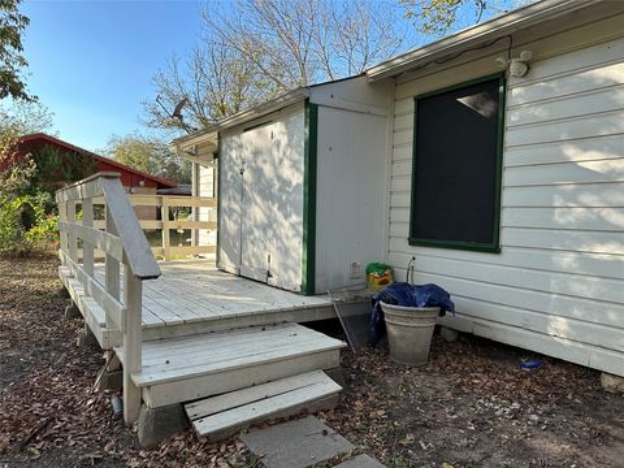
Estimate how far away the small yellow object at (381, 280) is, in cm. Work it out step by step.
Edge pixels: (367, 283), (393, 277)
True span ~ 26.9 cm
Apparent span = sqrt((393 - 367)**2 + (283 - 277)**2) = 27 px
Focal length ~ 430 px
Depth = focal length * true span / apparent span = 430 * 26.9 / 27 = 428.4 cm
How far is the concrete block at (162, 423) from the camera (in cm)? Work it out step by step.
Edge pixels: (136, 425), (188, 425)
True span ~ 28.2 cm
Apparent span = 188 - 136 = 52 px
Depth = focal length * true span / apparent span = 430 * 28.2 / 52 = 233.2 cm
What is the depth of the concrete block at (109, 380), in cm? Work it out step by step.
Edge pixels: (99, 381), (122, 381)
True span ~ 16.2 cm
Apparent span = 122 - 99 = 23 px
Depth = focal length * true span / apparent span = 430 * 16.2 / 23 = 302.9 cm
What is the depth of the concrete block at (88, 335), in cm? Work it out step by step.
Edge pixels: (76, 341), (97, 341)
True span ~ 19.0 cm
Apparent span = 97 - 76 = 21 px
Depth = focal length * true span / apparent span = 430 * 19.0 / 21 = 389.0 cm
